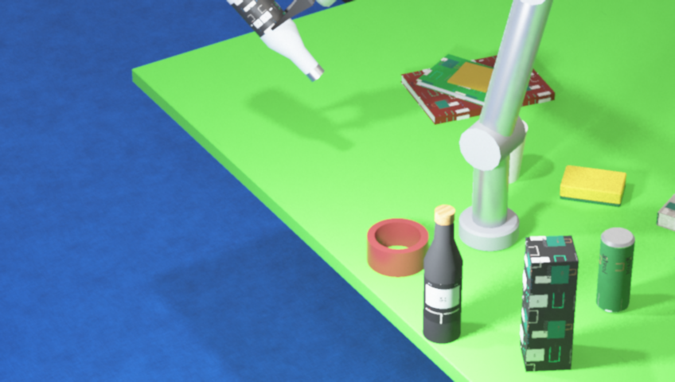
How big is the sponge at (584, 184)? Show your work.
Actual size ≈ 10.7 cm
Edge pixels: (562, 181), (624, 190)
Apparent size = √((624 - 562)² + (190 - 181)²) = 63 px
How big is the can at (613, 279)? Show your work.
Actual size ≈ 13.9 cm
Edge pixels: (611, 312), (618, 228)
Apparent size = √((618 - 611)² + (312 - 228)²) = 84 px
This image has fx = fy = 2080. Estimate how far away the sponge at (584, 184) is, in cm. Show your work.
Depth = focal length · actual size / apparent size = 2080 · 10.7 / 63 = 353.3 cm
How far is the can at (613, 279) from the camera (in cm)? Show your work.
Depth = focal length · actual size / apparent size = 2080 · 13.9 / 84 = 344.2 cm
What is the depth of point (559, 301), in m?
3.096
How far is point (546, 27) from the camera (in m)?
4.058
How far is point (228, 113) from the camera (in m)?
3.798
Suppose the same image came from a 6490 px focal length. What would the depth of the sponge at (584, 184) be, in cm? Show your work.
Depth = focal length · actual size / apparent size = 6490 · 10.7 / 63 = 1102.3 cm
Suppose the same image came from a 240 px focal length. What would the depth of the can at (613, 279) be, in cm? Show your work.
Depth = focal length · actual size / apparent size = 240 · 13.9 / 84 = 39.7 cm
